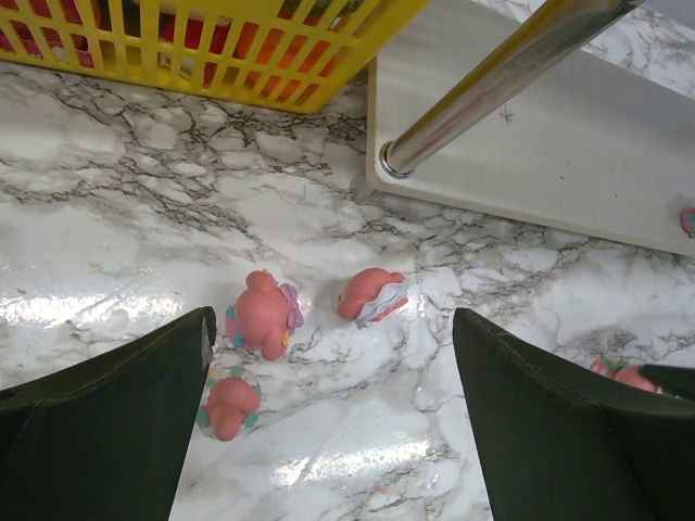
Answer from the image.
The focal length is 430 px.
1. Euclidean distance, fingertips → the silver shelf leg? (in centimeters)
14.5 centimeters.
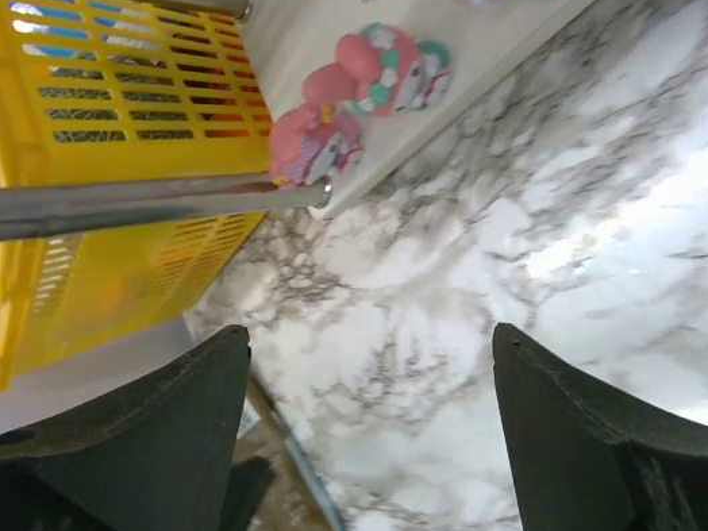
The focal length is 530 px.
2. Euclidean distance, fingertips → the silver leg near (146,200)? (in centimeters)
19.4 centimeters.
